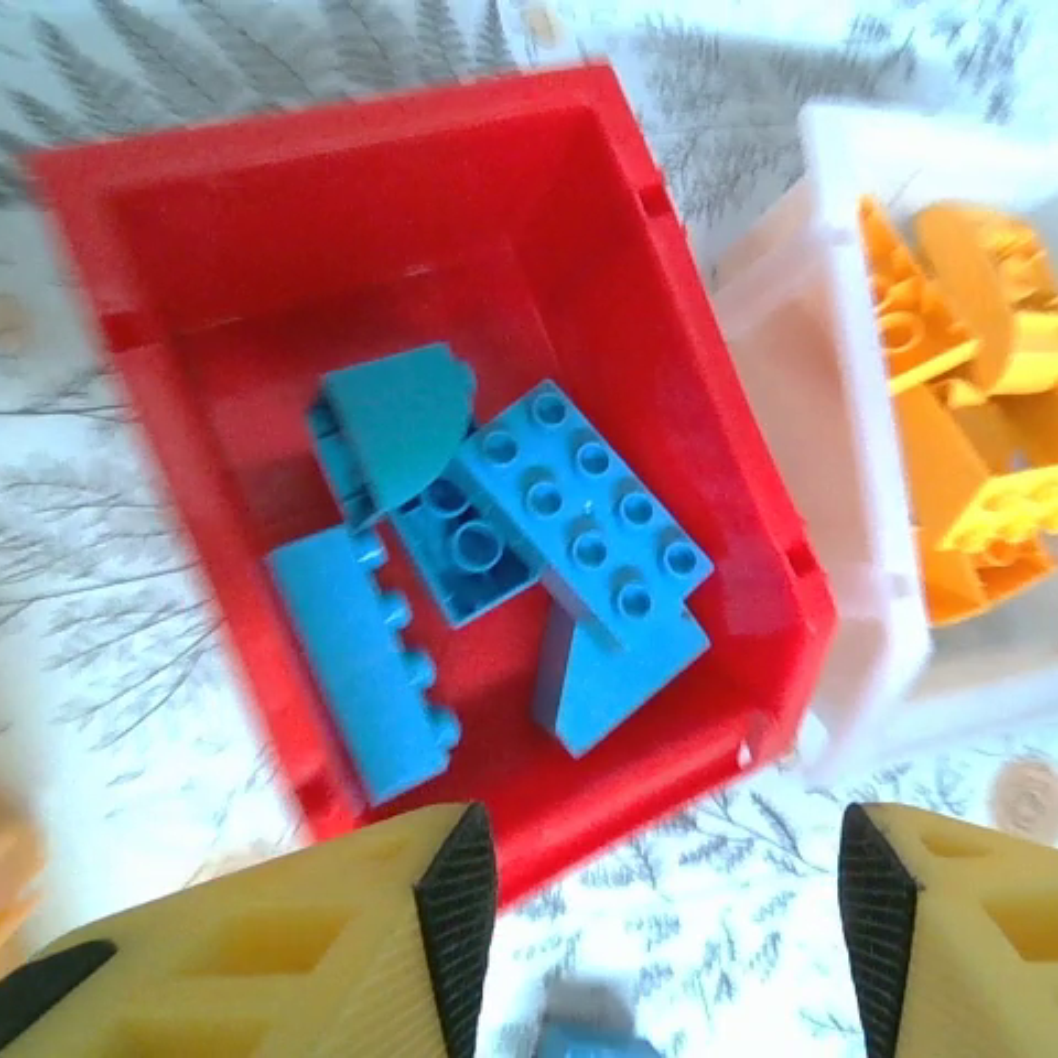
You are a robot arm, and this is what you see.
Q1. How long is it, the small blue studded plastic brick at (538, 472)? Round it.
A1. Around 6 cm.

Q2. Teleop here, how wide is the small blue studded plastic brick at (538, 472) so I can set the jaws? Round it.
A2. Around 3 cm.

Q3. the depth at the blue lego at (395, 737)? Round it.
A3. Around 20 cm.

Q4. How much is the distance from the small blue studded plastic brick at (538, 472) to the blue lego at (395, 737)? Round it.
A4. Around 7 cm.

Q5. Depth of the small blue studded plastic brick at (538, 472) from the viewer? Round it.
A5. Around 21 cm.

